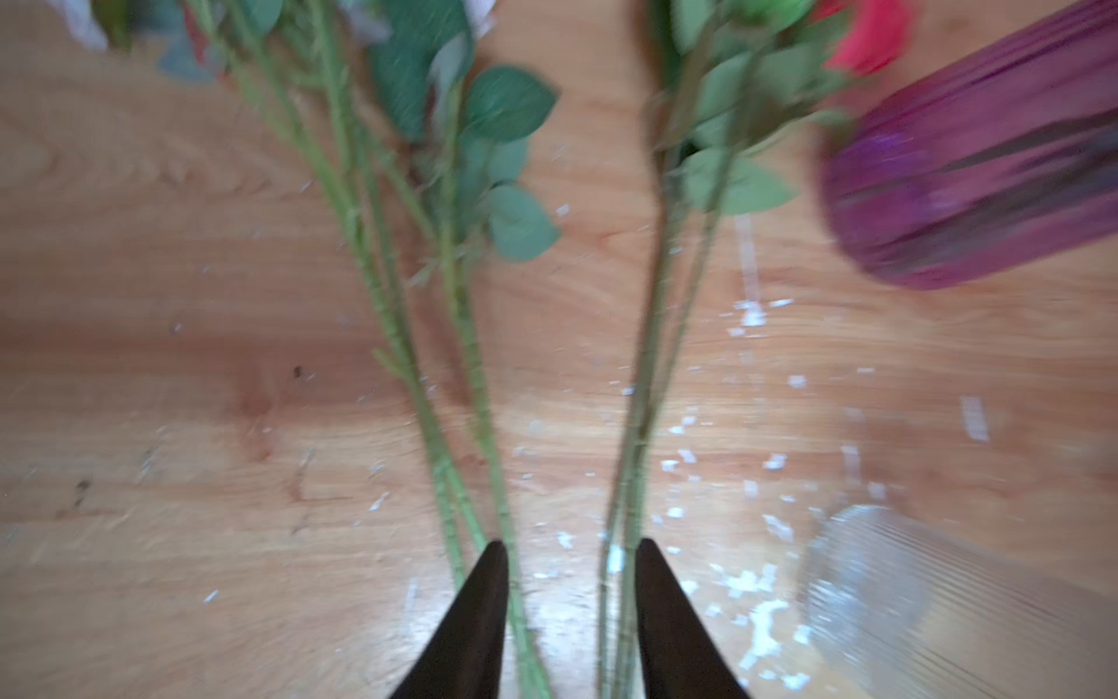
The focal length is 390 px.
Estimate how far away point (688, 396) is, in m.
0.209
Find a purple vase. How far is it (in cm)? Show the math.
Pixel: (972, 180)
Edge pixels: (957, 61), (1022, 263)
Apparent size = √((1022 - 957)² + (263 - 61)²) = 212 px
True size ≈ 9.6 cm
Depth = focal length · true size / apparent size = 390 · 9.6 / 212 = 17.7 cm
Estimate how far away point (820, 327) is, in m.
0.232
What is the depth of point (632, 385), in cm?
20.2
